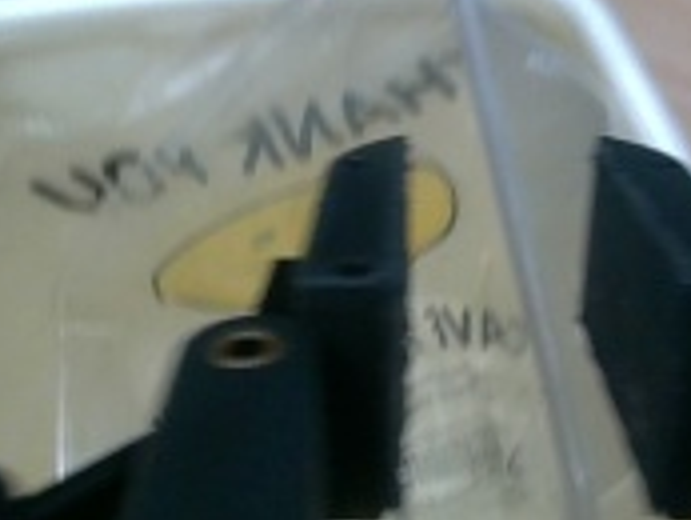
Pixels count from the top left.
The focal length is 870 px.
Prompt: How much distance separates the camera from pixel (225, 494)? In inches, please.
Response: 2.3 inches

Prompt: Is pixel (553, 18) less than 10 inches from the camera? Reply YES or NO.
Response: YES

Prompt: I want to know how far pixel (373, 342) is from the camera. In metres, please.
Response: 0.078 metres

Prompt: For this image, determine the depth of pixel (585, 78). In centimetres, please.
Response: 17.4 centimetres

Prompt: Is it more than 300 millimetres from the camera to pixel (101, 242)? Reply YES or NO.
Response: NO

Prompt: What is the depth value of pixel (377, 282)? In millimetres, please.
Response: 77 millimetres

